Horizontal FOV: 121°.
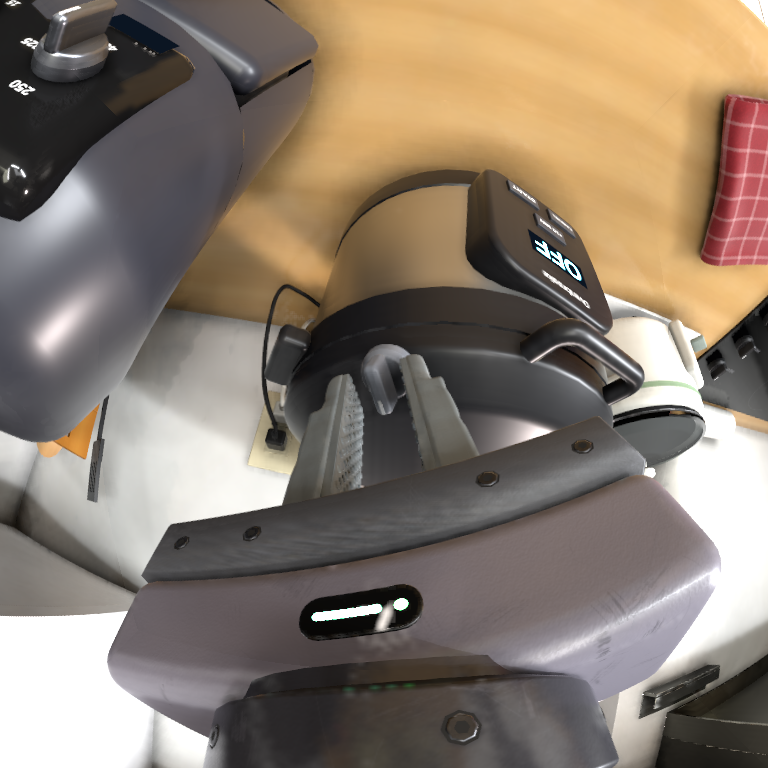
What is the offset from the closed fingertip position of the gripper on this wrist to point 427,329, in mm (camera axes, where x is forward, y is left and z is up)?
(12, -26, 31)

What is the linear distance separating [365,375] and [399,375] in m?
0.020

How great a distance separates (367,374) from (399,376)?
20mm

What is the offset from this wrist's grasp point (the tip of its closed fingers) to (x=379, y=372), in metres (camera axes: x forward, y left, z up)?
(-0.011, 0.000, 0.007)

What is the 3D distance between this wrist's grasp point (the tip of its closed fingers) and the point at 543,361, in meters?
0.091

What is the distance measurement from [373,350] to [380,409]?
0.102ft

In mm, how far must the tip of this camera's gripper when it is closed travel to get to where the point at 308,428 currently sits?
59

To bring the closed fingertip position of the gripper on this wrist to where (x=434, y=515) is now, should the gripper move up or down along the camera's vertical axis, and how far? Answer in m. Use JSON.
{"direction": "down", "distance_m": 0.022}

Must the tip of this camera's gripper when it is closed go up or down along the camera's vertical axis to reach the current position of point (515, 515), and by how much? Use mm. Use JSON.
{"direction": "down", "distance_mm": 21}

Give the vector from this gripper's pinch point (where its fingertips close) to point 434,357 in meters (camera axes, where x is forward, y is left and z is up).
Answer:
(0.006, -0.028, 0.015)

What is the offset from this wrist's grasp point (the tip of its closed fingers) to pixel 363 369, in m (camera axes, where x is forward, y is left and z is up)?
(0.005, 0.009, 0.009)

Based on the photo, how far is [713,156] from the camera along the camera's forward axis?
0.214m

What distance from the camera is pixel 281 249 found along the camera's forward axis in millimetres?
440

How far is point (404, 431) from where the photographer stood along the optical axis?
0.745 feet

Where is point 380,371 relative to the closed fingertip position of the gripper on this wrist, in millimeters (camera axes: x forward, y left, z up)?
(-11, 0, 7)

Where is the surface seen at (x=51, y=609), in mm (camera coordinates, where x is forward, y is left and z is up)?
(158, 259, -176)

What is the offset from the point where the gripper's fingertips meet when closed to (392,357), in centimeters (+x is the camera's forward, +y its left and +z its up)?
(-0.3, -0.6, 1.5)

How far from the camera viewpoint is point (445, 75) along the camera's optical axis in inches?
9.23

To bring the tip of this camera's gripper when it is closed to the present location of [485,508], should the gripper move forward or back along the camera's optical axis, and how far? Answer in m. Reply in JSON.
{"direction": "back", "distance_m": 0.126}

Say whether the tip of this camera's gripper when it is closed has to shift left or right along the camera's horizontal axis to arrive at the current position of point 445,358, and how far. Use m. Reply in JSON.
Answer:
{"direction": "right", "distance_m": 0.034}
